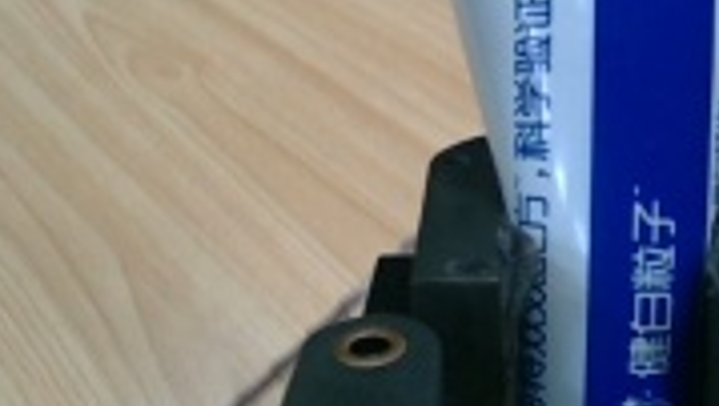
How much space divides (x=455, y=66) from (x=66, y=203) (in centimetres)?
14.5

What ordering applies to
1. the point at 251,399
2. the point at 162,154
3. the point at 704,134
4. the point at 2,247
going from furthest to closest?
the point at 162,154, the point at 2,247, the point at 251,399, the point at 704,134

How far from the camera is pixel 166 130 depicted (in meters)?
0.332

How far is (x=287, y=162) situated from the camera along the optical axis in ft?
1.019

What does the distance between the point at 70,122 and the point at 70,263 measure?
0.070 metres

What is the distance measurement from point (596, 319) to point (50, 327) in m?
0.226

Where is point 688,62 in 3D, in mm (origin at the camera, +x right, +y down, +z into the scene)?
(30, -13, 74)

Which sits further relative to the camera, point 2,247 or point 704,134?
point 2,247

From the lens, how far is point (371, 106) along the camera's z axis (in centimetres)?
32.6

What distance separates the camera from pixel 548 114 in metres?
0.078

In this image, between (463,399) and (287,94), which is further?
(287,94)

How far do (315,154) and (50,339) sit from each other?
3.94 inches

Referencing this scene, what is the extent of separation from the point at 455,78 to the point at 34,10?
0.190 meters

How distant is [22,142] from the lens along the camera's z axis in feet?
1.108

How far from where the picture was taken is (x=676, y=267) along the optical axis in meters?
0.079

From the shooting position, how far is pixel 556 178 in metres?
0.080

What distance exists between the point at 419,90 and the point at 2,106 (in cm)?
15.8

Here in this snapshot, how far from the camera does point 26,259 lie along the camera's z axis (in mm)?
296

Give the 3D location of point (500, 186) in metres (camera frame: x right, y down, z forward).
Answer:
(0.015, -0.002, 0.091)

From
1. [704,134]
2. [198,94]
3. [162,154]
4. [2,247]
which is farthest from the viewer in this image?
[198,94]

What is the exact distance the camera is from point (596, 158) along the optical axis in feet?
0.256

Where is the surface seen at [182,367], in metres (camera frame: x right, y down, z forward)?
(-0.048, 0.046, 0.259)
